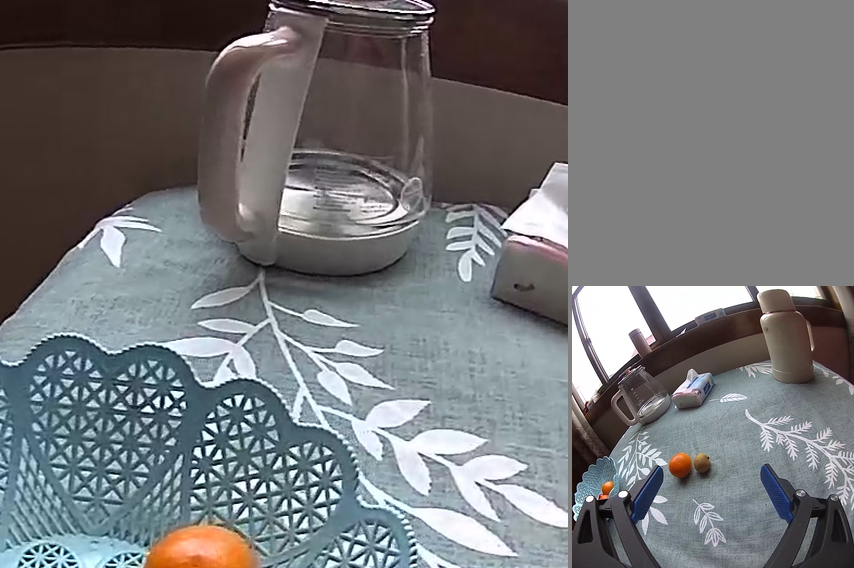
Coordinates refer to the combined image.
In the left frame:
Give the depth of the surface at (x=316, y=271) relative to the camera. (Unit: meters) Looks like 0.467 meters.
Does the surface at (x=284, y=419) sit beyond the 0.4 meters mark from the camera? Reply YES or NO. NO
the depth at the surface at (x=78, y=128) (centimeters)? The camera is 67.8 centimeters from the surface at (x=78, y=128).
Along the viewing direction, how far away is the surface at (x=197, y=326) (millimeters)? Roughly 376 millimeters from the viewpoint.
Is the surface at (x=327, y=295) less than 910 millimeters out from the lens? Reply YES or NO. YES
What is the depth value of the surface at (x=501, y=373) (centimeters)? Around 36.5 centimeters.
